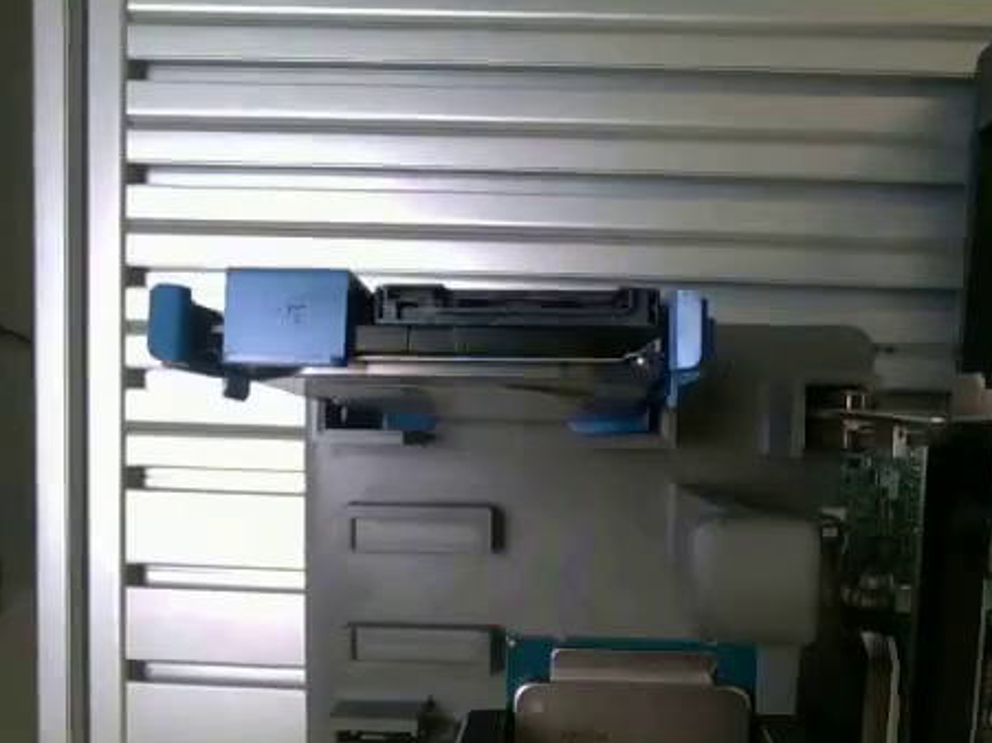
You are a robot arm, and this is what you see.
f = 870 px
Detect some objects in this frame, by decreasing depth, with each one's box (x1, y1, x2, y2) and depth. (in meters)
- green circuit board: [838, 446, 926, 609]; 0.275 m
- blue black plastic bracket: [147, 268, 713, 435]; 0.180 m

